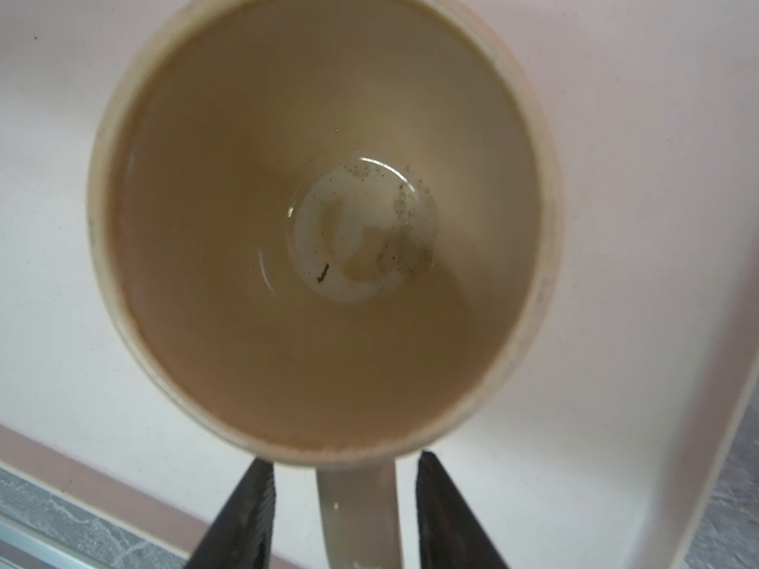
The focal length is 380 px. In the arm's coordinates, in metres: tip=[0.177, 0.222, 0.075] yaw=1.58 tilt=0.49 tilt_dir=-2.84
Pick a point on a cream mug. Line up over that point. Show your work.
Cream mug: at (326, 210)
Where the gripper would land: (338, 475)
Gap right in the image ≈ -0.012 m
Gap up in the image ≈ 0.068 m
Image right, in the arm's axes = (cos(yaw), sin(yaw)) = (cos(1.58), sin(1.58)) = (-0.009, 1.000)
Image up, in the arm's axes = (-sin(yaw), cos(yaw)) = (-1.000, -0.009)
Move = gap right · image right + gap up · image up = -0.012 · (-0.009, 1.000) + 0.068 · (-1.000, -0.009) = (-0.068, -0.013) m
Goal = tip + move = (0.177, 0.222) + (-0.068, -0.013) = (0.109, 0.209) m
Distance to move = √((-0.068)² + (-0.013)²) = 0.069 m
Lined up before the move (within 0.02 m)? 0.069 ≥ 0.02, so no
